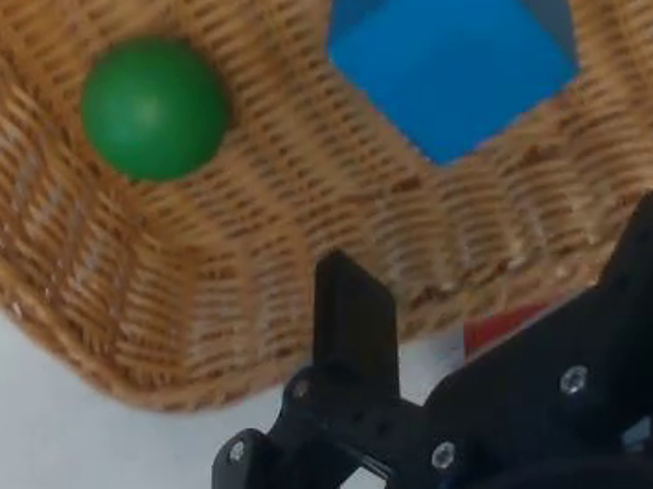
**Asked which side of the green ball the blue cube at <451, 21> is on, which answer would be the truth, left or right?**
right

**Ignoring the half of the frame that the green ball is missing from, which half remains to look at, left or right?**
left

